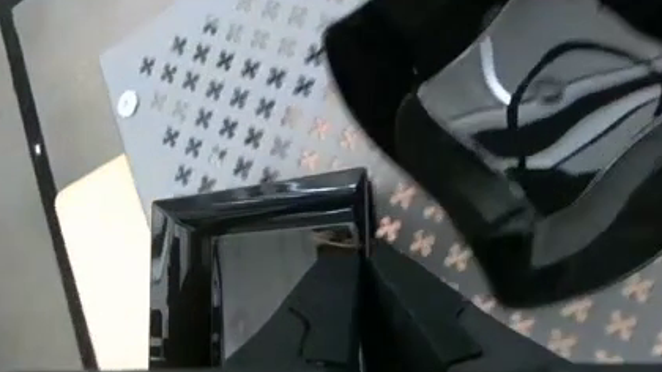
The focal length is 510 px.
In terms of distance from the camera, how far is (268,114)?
18.0cm

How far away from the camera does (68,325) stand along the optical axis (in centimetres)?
131.9

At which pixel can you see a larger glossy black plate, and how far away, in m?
(571,84), 0.149 m

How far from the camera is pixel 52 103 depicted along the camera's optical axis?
4.967ft

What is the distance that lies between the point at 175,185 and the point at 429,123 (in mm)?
96

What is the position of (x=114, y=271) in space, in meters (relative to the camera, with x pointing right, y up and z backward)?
(-0.163, -0.064, -0.377)

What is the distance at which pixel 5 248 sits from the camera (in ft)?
4.681

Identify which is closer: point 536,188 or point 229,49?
point 536,188

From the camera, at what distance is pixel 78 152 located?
1.471 metres

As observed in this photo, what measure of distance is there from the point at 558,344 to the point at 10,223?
5.341 feet

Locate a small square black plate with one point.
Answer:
(248, 265)

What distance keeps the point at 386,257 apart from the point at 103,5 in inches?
64.89

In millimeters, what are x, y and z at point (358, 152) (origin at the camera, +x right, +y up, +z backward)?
(9, 11, -168)

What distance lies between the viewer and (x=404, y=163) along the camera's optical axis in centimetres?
16.2

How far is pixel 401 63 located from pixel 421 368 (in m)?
0.113

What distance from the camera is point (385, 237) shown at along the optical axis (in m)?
0.164

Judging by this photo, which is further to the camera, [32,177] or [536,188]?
[32,177]

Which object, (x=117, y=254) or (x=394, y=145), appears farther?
(x=117, y=254)

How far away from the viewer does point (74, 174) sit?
4.737ft
